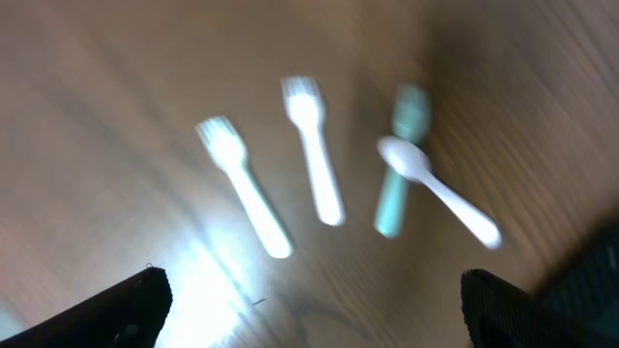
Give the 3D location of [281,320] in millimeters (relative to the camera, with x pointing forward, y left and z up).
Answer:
(335, 33, -156)

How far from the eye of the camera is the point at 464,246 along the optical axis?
338mm

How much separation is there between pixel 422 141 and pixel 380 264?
0.455 feet

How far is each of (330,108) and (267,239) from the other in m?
0.153

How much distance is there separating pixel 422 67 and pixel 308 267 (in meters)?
0.246

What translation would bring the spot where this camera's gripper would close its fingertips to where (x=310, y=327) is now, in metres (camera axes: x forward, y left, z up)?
(0.241, 0.001, -0.130)

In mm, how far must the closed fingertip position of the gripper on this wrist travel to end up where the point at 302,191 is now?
238

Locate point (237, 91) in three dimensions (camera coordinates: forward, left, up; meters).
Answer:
(0.329, 0.079, 0.088)

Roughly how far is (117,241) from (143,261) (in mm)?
35

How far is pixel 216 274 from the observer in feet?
1.090

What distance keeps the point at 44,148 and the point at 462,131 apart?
0.443m

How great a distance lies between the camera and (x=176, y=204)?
0.330m

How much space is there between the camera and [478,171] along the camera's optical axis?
0.338m

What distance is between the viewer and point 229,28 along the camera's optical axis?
1.077 feet

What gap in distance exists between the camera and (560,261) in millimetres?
341

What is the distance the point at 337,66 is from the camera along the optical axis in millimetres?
332

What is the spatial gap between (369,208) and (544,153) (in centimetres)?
20.0

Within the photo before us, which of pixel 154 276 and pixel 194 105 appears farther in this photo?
pixel 194 105

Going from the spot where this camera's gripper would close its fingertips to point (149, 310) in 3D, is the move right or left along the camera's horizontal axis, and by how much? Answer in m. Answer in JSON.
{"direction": "left", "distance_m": 0.045}

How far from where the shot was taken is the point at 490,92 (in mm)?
337

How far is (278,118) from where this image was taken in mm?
331

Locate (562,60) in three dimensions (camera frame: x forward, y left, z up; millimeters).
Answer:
(339, -272, 125)

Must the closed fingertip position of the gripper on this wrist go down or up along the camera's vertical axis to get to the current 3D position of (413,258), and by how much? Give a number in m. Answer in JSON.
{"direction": "down", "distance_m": 0.056}

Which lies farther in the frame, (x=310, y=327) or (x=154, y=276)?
(x=310, y=327)

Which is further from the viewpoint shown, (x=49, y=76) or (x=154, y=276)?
(x=49, y=76)
